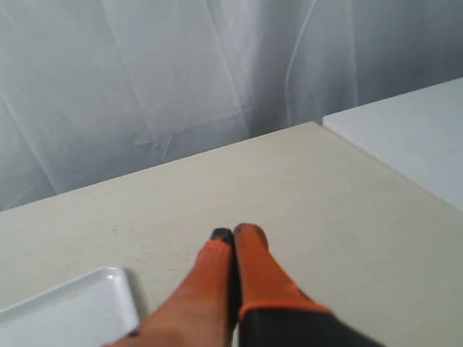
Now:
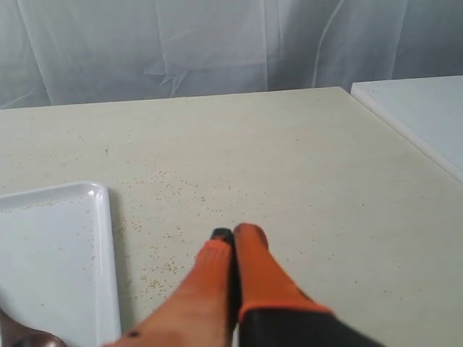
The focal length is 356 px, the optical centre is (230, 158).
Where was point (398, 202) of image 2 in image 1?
[379, 228]
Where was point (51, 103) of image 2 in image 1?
[56, 191]
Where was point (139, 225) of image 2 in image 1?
[159, 299]
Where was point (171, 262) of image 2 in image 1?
hidden
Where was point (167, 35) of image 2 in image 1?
[149, 108]
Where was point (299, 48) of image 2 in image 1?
[268, 93]
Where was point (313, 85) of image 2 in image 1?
[289, 124]
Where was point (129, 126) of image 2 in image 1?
[130, 202]
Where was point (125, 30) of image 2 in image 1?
[110, 112]
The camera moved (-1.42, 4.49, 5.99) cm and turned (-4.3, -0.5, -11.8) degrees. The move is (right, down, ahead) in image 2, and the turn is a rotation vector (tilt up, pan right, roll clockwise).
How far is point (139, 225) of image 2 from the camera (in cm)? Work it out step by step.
Match in image 1: (159, 299)
Lens distortion: small
Without the rotation = (159, 299) rotated by (4.3, 0.5, 11.8) degrees = (140, 252)
Disparity in y = 252 - 225 = 27 px
Pixels from centre = 252 - 158 = 94 px
Depth = (focal length × move down - pixels from centre × move ahead) / disparity = (356 × 4.49 - 94 × 5.99) / 27 = (1598.44 - 563.06) / 27 = 1035.38 / 27 = 38.3 cm
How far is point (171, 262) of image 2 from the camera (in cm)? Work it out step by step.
Match in image 1: hidden, so can't triangulate
Estimated depth ≈ 34.7 cm
